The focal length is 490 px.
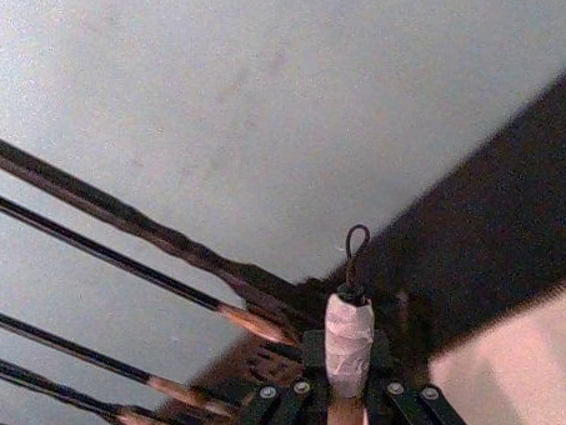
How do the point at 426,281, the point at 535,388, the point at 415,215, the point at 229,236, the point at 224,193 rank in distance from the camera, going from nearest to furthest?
the point at 535,388 → the point at 426,281 → the point at 415,215 → the point at 224,193 → the point at 229,236

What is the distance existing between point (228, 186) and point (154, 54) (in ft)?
0.449

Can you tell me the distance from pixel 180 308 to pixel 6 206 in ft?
1.271

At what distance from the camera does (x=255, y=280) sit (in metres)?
0.272

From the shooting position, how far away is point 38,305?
0.663 metres

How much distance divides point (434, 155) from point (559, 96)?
0.347 ft

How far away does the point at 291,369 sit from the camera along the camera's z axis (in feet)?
1.100

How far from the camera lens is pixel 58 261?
23.02 inches

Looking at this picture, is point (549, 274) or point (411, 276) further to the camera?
point (411, 276)

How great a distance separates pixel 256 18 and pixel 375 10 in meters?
0.082

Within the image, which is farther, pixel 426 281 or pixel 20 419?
pixel 20 419

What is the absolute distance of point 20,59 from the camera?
0.392 metres

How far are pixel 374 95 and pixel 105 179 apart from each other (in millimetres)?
265

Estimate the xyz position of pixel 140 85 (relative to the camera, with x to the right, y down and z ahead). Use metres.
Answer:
(-0.112, -0.100, 0.392)

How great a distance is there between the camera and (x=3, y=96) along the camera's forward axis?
1.382 feet

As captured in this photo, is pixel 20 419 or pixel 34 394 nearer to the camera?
pixel 34 394

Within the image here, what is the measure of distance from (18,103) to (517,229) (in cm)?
40.1

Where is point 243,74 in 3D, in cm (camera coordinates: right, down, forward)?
(-3.0, -10.4, 37.0)

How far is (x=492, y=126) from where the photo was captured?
365mm

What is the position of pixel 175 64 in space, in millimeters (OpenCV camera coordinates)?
(-81, -112, 373)

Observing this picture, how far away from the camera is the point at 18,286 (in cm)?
63.6

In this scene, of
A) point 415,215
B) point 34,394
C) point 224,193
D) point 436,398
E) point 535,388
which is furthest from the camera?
point 34,394

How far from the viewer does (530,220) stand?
28.8cm
